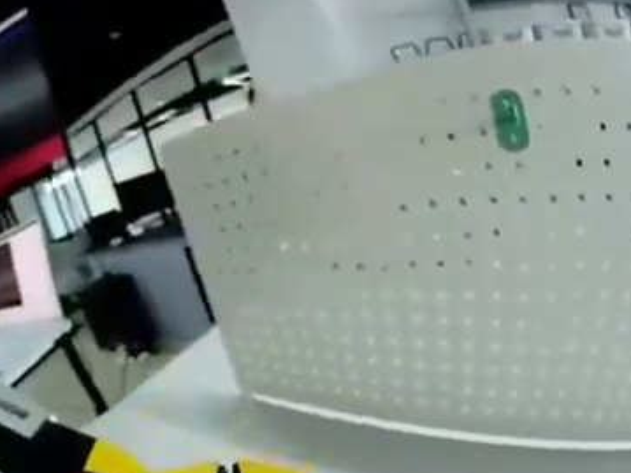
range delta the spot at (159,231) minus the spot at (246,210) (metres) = 2.146
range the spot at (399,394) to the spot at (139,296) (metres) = 2.529
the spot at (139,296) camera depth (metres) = 2.481
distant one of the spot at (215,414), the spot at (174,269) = spot at (174,269)
